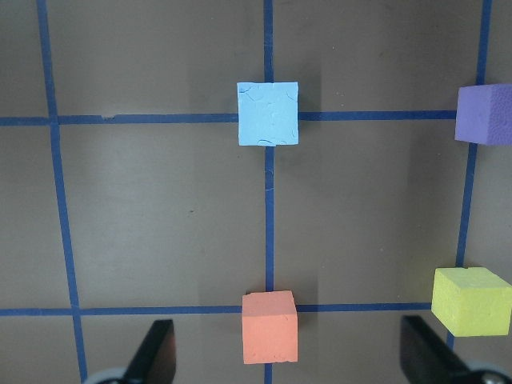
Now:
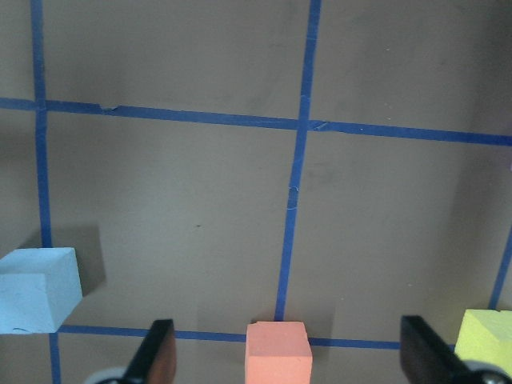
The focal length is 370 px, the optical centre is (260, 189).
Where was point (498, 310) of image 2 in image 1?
[465, 266]
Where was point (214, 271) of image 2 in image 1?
[209, 250]
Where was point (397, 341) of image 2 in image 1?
[377, 302]
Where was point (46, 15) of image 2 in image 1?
[54, 48]
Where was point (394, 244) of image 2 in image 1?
[361, 213]
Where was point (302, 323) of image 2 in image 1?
[289, 291]
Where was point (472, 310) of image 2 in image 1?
[441, 268]
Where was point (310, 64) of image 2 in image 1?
[271, 66]
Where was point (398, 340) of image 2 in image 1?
[377, 301]
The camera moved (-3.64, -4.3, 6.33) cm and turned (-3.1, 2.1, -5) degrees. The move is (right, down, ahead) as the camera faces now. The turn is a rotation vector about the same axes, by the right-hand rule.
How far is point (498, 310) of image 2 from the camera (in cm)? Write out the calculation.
Same point in image 1: (465, 266)
Lens distortion: small
With the camera's turn undone = (465, 266) rotated by (3.1, -2.1, 5) degrees = (439, 261)
Parallax in x = 439 - 498 = -59 px
Pixels from centre = 439 - 260 = 179 px
Depth = (focal length × move right - pixels from centre × move ahead) / parallax = (370 × (-3.64) - 179 × 6.33) / (-59) = (-1346.8 - 1133.07) / (-59) = -2479.87 / (-59) = 42.0 cm
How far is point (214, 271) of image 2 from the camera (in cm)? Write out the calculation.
Same point in image 1: (209, 250)
Lens distortion: small
With the camera's turn undone = (209, 250) rotated by (3.1, -2.1, 5) degrees = (191, 225)
Parallax in y = 225 - 271 = -46 px
Pixels from centre = 225 - 189 = 36 px
Depth = (focal length × move down - pixels from centre × move ahead) / parallax = (370 × (-4.3) - 36 × 6.33) / (-46) = (-1591 - 227.88) / (-46) = -1818.88 / (-46) = 39.5 cm
